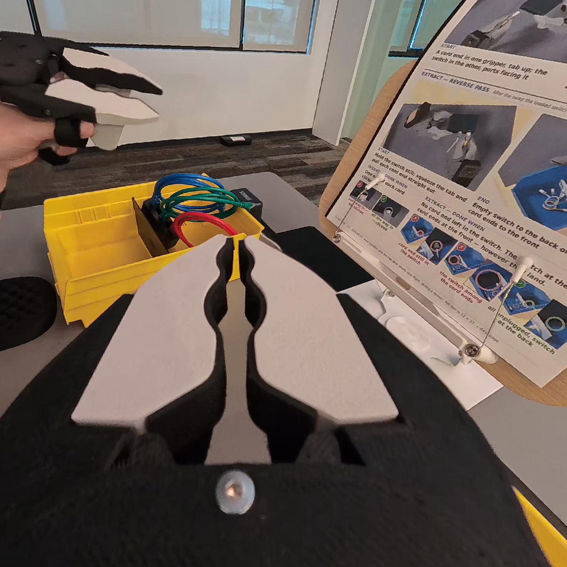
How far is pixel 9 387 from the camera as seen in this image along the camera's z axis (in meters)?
0.358

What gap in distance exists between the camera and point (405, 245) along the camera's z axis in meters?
0.397

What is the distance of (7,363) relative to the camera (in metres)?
0.378

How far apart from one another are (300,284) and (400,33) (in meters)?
4.603

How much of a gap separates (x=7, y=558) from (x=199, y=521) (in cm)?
2.5

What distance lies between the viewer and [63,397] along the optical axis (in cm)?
6.4

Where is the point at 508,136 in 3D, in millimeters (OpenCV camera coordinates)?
(203, -139, 332)

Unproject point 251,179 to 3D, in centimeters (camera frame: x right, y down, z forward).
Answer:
(-9.3, -27.7, 85.4)

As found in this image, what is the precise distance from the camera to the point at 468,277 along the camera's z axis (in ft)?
1.164

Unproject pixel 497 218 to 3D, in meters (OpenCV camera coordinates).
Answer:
(0.194, -0.064, 0.339)

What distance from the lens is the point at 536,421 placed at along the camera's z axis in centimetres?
46.9

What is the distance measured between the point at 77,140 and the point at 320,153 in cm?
322.1

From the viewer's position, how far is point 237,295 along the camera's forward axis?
534mm

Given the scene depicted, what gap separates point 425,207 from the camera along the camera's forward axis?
1.262 ft

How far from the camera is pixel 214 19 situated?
2.490 m
